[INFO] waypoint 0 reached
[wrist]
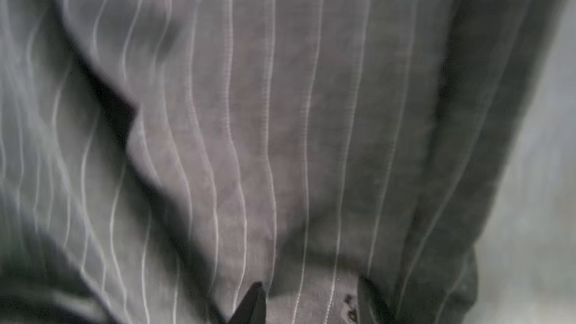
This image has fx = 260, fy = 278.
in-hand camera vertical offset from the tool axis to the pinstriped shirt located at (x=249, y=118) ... Up 6 centimeters.
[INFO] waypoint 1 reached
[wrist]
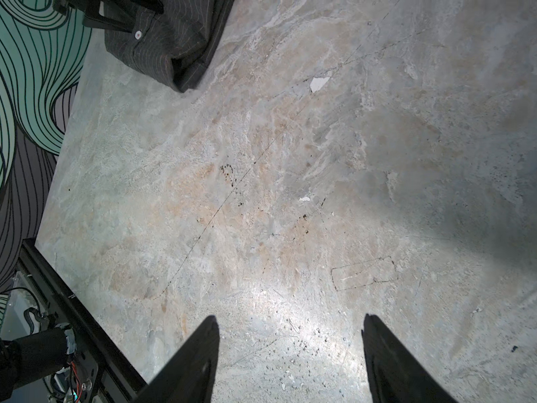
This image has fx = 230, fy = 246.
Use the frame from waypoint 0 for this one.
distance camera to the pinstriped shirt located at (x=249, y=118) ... 8 centimeters.
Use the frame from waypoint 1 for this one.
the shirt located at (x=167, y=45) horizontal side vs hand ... Left.
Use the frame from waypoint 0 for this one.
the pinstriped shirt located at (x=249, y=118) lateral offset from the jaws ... Left 2 centimeters.
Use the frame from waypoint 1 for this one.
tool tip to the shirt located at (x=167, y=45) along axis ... 31 centimeters.
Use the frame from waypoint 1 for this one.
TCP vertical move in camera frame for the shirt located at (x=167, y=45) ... Up.
